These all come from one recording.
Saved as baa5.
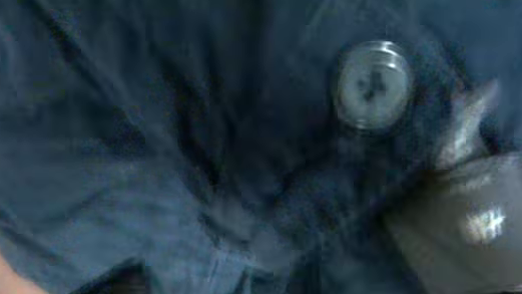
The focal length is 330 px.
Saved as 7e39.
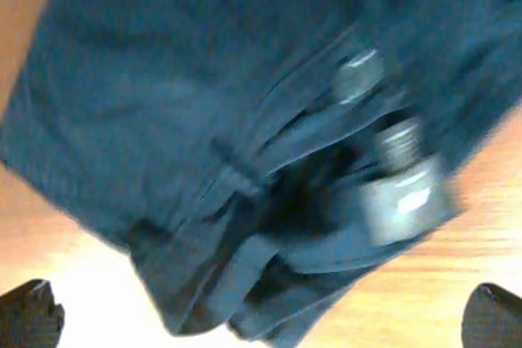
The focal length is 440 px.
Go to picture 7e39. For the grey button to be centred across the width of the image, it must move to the left.
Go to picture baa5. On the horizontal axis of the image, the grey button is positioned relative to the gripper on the right.
